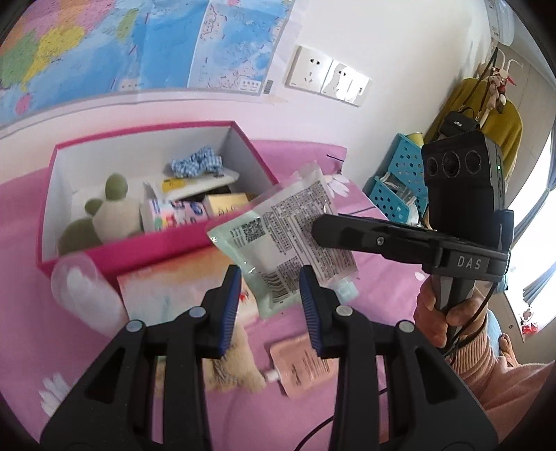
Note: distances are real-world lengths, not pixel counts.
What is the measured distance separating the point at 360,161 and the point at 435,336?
2.151 ft

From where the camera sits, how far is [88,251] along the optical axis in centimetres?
12.4

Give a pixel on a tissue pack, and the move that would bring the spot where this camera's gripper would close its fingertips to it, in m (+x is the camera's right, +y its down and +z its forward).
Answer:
(170,295), offset (-0.086, 0.032, 0.033)

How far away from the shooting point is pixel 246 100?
0.328 metres

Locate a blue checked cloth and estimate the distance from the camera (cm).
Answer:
(196, 165), 28.8 cm

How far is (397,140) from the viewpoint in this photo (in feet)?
2.302

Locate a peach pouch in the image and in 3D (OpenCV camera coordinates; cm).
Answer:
[302, 364], at (3.7, 16.1, 19.3)

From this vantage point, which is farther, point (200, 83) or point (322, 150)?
point (322, 150)

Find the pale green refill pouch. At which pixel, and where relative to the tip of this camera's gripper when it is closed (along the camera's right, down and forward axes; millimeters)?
(285, 239), offset (10, -22, -5)

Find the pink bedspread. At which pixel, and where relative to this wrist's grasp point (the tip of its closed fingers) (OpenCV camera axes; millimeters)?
[382, 288], offset (194, 85, 184)

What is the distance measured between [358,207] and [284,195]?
0.371m

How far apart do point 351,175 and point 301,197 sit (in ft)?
2.217

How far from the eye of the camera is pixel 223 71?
0.266 metres

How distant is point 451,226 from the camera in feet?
0.417

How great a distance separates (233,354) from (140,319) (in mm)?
87

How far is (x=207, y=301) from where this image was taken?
8.6cm

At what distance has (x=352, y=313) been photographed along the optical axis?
0.074 m

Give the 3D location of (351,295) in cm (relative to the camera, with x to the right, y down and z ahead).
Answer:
(12.3, 11.5, 29.0)

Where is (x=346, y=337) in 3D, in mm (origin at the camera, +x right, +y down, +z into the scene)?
(28, 43, 65)

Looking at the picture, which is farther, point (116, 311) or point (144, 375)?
point (116, 311)

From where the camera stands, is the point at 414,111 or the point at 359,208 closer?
the point at 359,208

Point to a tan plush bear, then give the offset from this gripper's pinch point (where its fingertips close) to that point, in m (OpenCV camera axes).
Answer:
(236,368), offset (-0.030, 0.103, 0.029)

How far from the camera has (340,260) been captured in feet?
0.435
